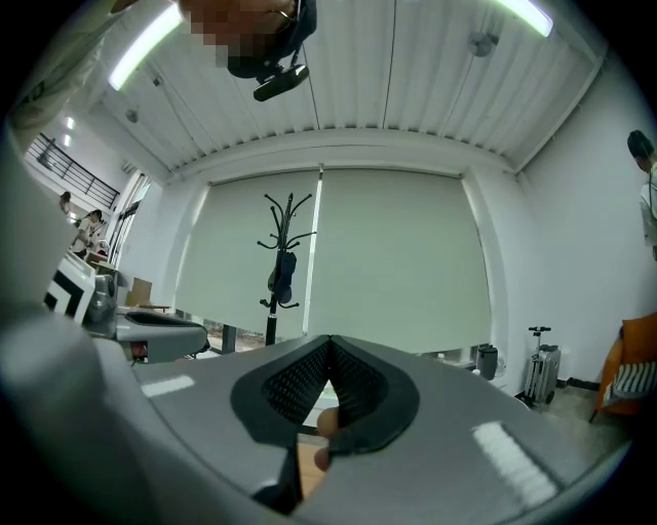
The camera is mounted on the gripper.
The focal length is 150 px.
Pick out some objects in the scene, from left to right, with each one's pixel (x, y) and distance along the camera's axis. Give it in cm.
- light green roller blind: [225, 274], 139.8 cm
- black coat rack: [282, 218], 89.6 cm
- light green roller blind: [398, 259], 126.3 cm

